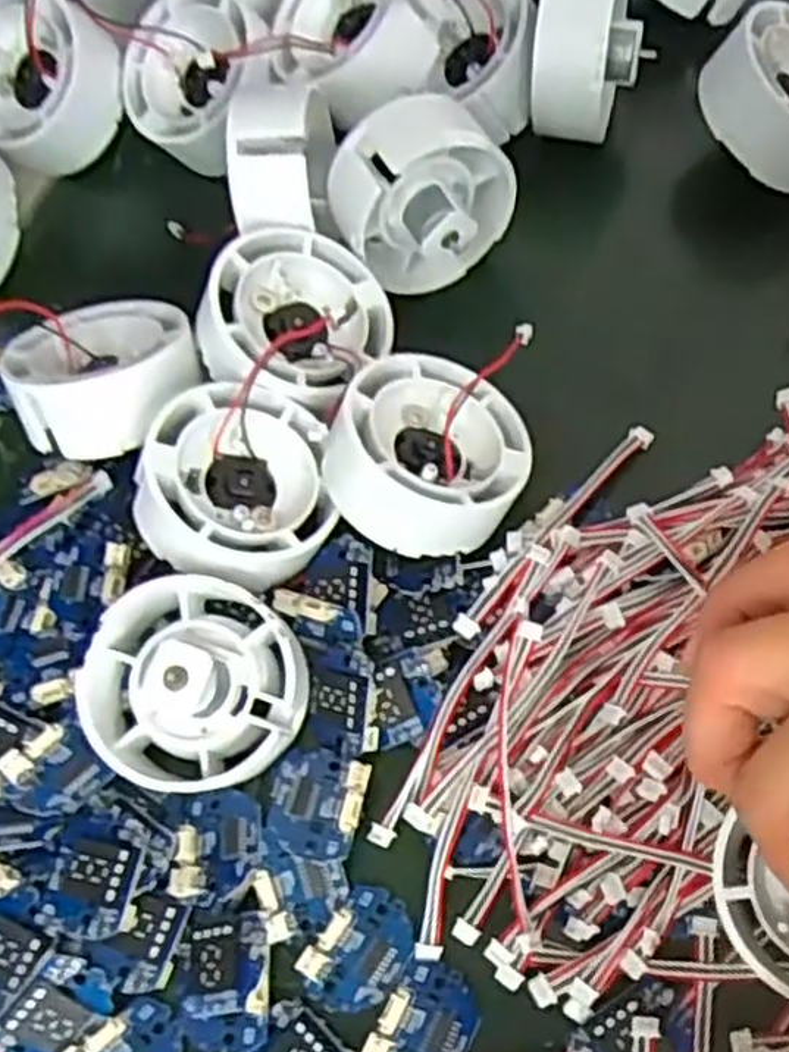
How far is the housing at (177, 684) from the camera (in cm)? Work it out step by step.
Endpoints: (73, 684), (310, 684)
Actual span: about 6.1 cm
Span in the image = 310 - 73 = 237 px
Focal length: about 970 px
Distance from the camera = focal length * actual span / span in the image = 970 * 6.1 / 237 = 25.0 cm
